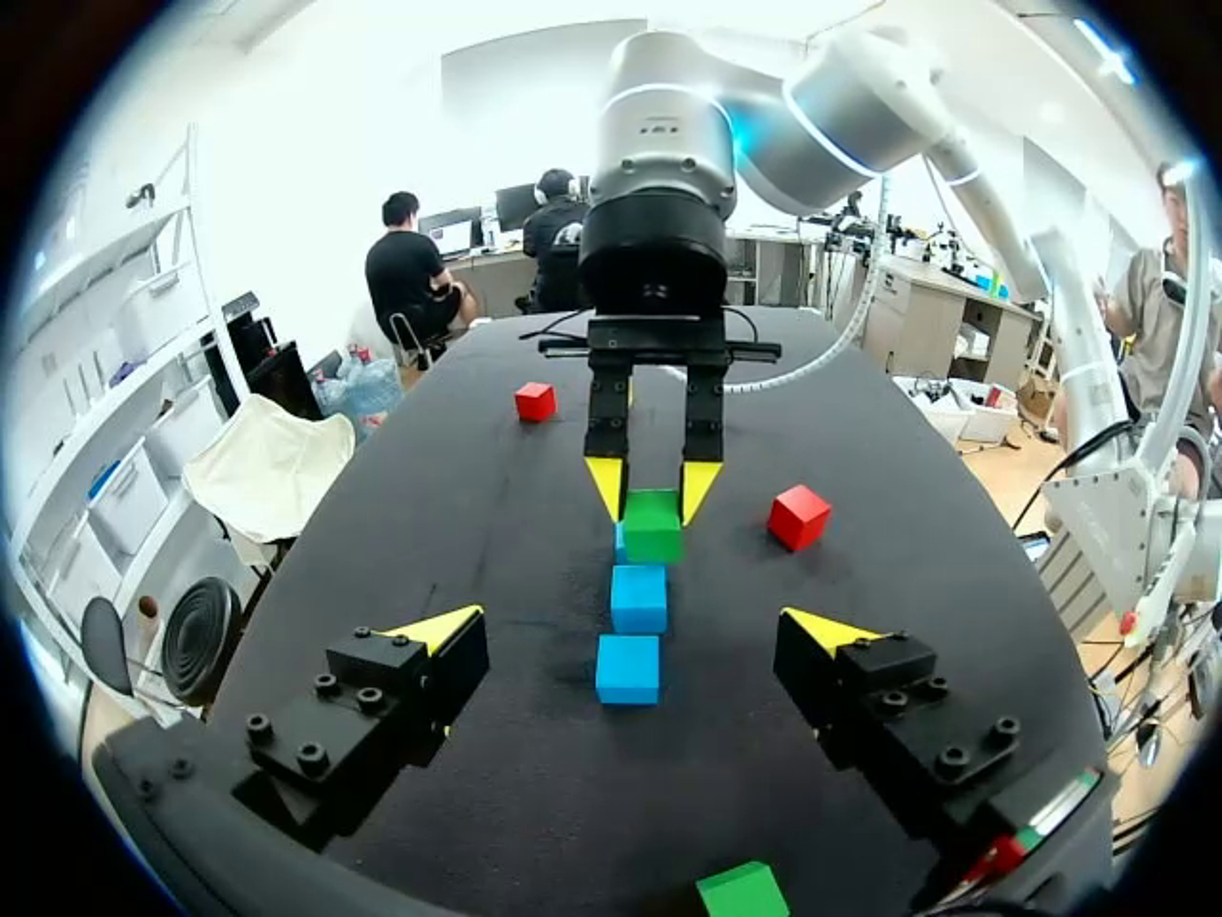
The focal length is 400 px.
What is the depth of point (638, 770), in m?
0.159
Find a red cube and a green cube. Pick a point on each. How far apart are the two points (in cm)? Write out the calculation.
Red cube: pixel (799, 516), depth ≈ 25.0 cm
Green cube: pixel (652, 511), depth ≈ 22.2 cm
Gap in the image plane ≈ 10.1 cm
Depth gap = 25.0 - 22.2 = 2.8 cm
Total distance = sqrt(gap in the image plane^2 + depth gap^2) = sqrt(10.1^2 + 2.8^2) = 10.5 cm
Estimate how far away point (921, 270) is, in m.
1.555
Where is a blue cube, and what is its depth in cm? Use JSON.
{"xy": [631, 660], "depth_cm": 18.3}
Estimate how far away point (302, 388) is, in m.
1.287
